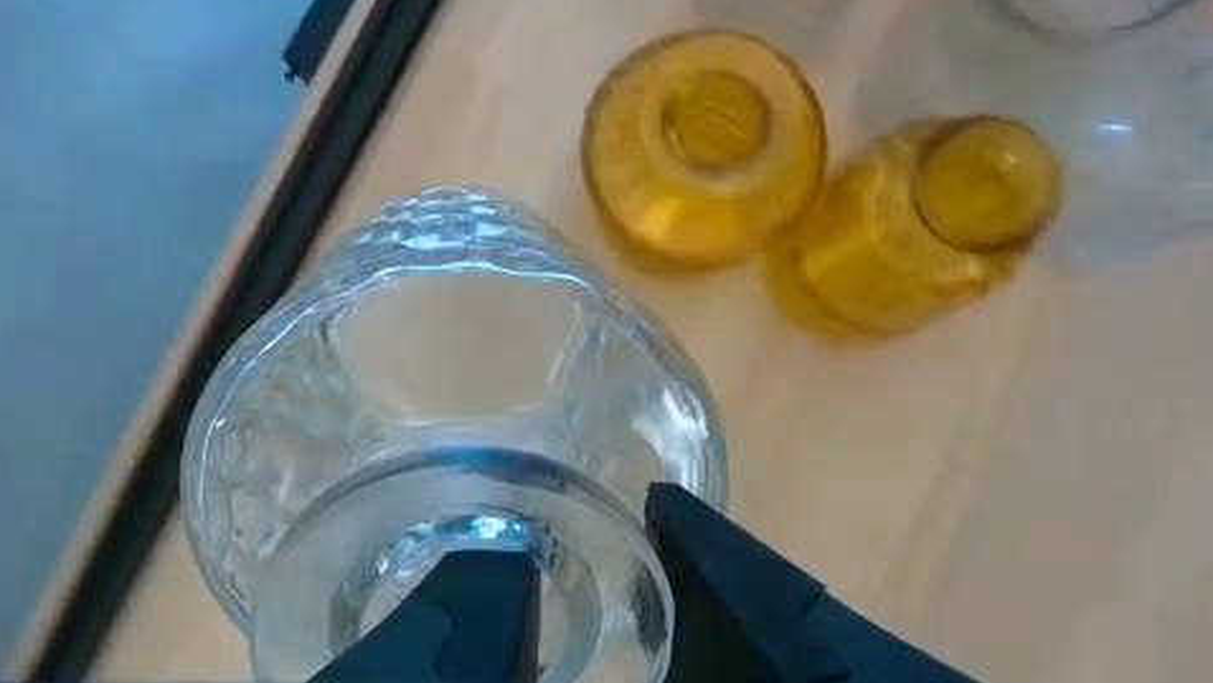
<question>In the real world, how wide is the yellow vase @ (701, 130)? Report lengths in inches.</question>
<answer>around 2.6 in</answer>
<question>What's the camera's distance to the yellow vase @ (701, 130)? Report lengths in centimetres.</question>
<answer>around 22.2 cm</answer>
